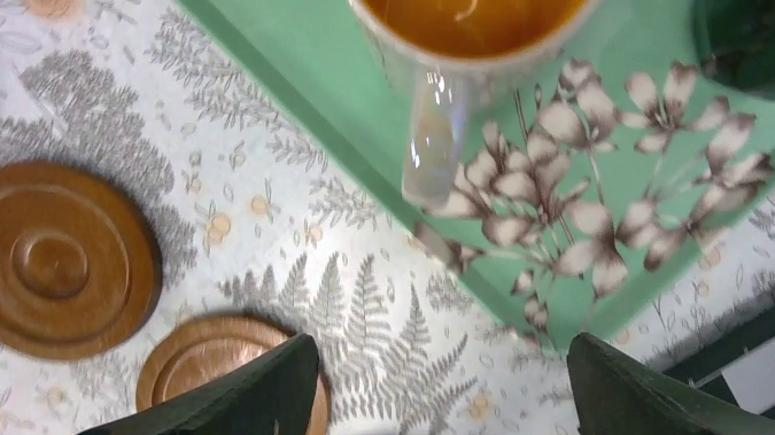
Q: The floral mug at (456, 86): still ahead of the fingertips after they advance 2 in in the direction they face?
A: yes
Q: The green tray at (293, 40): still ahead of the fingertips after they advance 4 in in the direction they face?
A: yes
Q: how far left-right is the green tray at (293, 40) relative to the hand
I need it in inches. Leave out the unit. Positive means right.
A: -3.1
